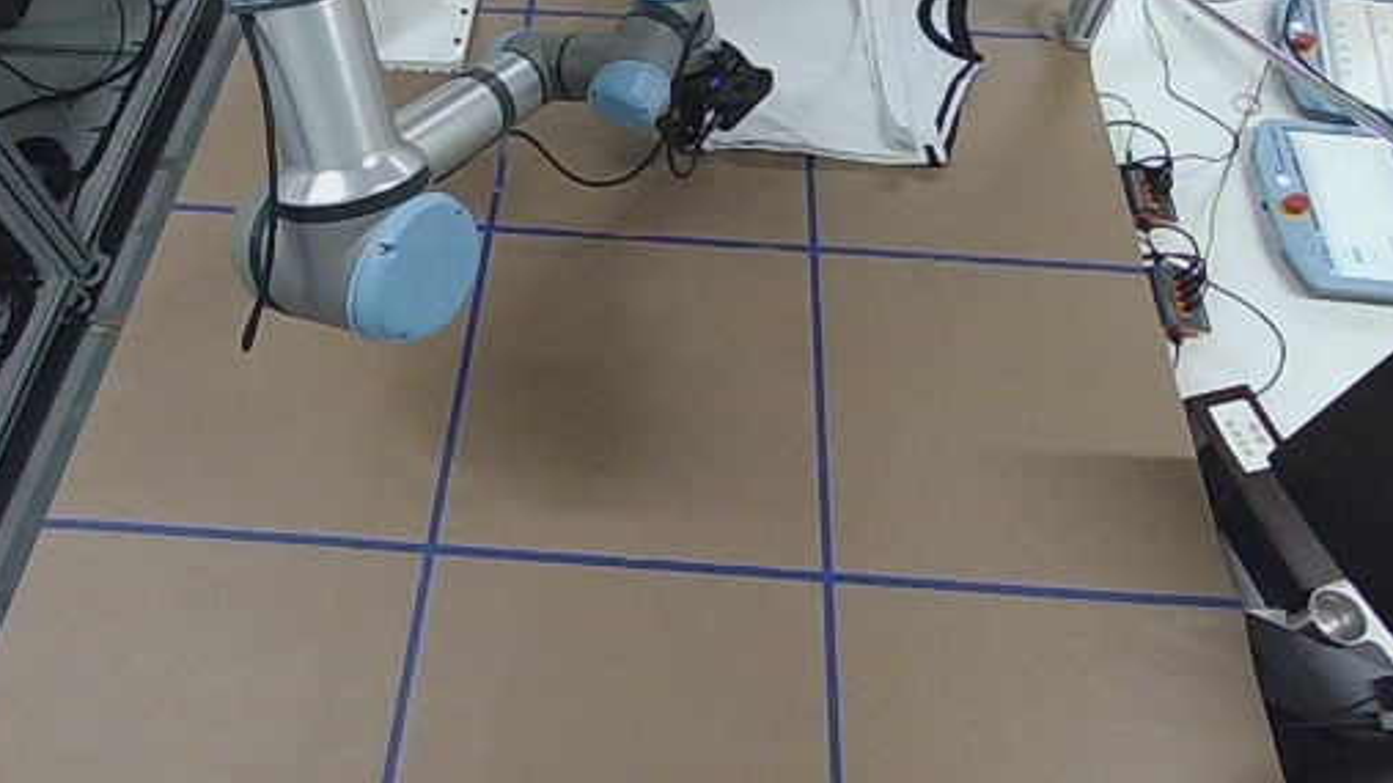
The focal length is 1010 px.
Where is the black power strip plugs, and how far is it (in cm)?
(1180, 289), 128.9 cm
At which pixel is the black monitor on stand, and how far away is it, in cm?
(1380, 688), 99.3 cm
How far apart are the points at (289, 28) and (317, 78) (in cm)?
3.6
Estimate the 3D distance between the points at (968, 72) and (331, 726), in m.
1.121
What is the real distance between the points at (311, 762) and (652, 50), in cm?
74.2
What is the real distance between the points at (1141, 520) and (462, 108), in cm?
80.8
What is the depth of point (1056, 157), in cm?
132.9
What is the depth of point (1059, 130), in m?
1.356
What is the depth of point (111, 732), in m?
0.929
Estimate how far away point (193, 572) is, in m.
1.009
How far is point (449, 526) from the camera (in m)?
1.036
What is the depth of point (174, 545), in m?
1.029
